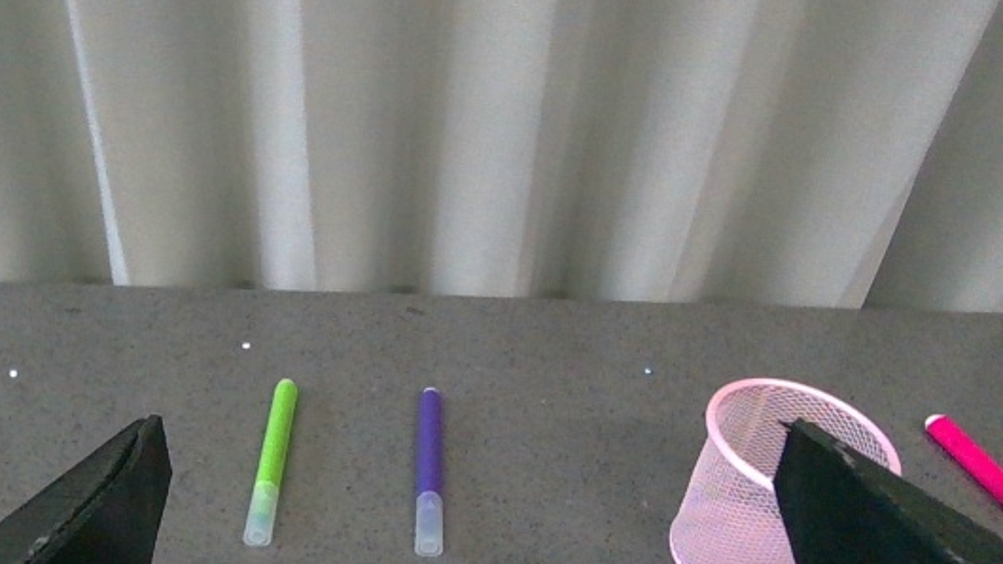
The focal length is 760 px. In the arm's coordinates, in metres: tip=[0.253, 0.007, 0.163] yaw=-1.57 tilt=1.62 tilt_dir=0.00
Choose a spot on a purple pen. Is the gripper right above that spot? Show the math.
Purple pen: at (430, 464)
Where the gripper would land: below the picture
Offset right in the picture ≈ 0.018 m
Offset up in the picture ≈ 0.291 m
Picture right, in the arm's axes = (cos(yaw), sin(yaw)) = (cos(-1.57), sin(-1.57)) = (0.001, -1.000)
Picture up, in the arm's axes = (-sin(yaw), cos(yaw)) = (1.000, 0.001)
Move = offset right × picture right + offset up × picture up = 0.018 × (0.001, -1.000) + 0.291 × (1.000, 0.001) = (0.291, -0.018) m
Target = tip + move = (0.253, 0.007) + (0.291, -0.018) = (0.544, -0.011) m
Length of the move = √(0.291² + (-0.018)²) = 0.292 m
Lined up (within 0.02 m)? 0.292 ≥ 0.02, so no
